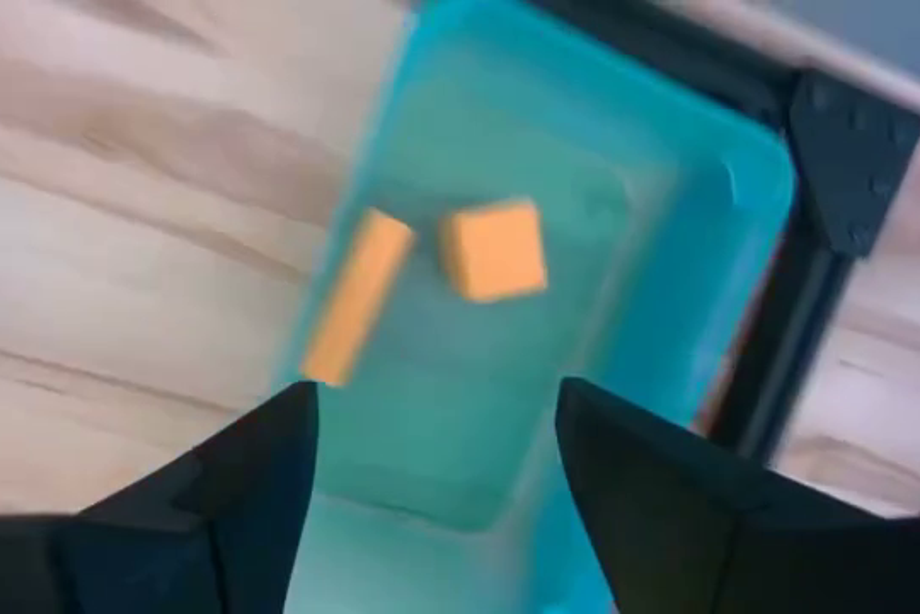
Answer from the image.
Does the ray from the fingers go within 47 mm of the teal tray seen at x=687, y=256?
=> no
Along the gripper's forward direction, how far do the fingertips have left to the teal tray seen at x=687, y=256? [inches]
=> Something like 4.5 in.
